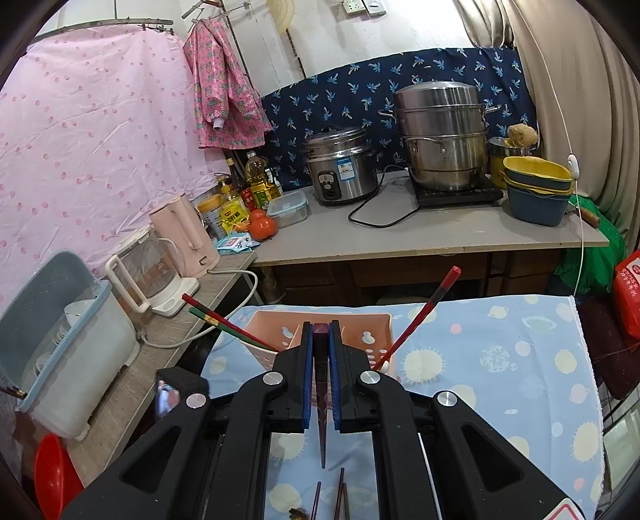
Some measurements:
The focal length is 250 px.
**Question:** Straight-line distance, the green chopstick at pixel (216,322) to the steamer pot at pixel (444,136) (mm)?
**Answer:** approx. 667 mm

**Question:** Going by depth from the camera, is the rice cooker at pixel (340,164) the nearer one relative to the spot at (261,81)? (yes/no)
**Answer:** yes

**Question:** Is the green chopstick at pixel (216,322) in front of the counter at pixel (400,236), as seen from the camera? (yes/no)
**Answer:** yes

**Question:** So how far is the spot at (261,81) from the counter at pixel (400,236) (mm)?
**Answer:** approx. 1055 mm

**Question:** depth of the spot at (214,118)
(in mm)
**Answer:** approx. 818 mm

